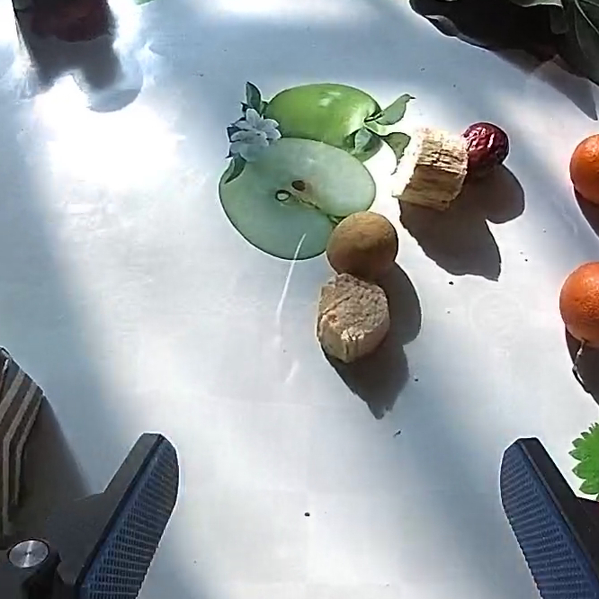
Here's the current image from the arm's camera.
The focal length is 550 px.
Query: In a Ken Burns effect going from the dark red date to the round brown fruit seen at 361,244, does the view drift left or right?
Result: left
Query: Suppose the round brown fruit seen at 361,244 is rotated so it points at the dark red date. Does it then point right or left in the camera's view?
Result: right
